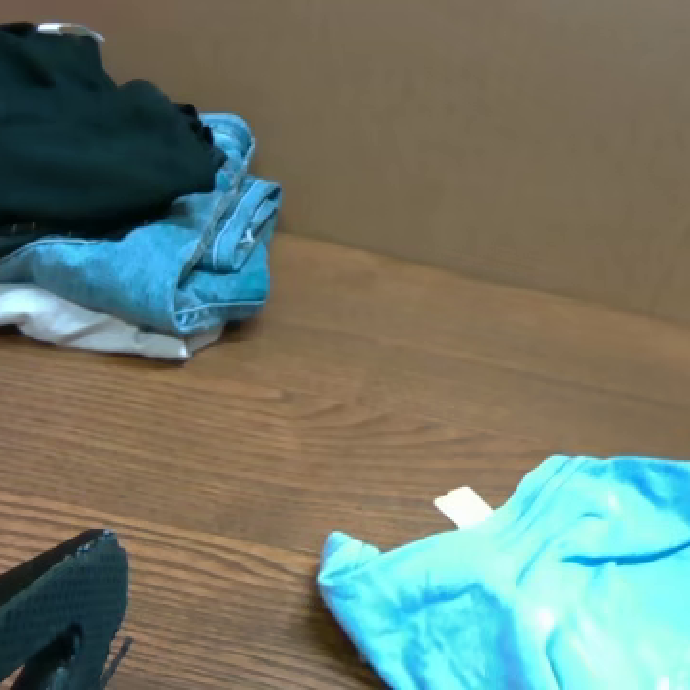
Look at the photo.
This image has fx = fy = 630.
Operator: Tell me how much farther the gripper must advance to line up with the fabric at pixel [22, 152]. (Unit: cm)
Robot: Roughly 28.7 centimeters.
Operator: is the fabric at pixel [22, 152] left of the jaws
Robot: Yes
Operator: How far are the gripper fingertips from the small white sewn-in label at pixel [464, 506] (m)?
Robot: That's about 0.254 meters.
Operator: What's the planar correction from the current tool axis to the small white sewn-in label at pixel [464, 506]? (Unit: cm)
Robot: You'd move 2.2 centimeters right and 15.8 centimeters down.
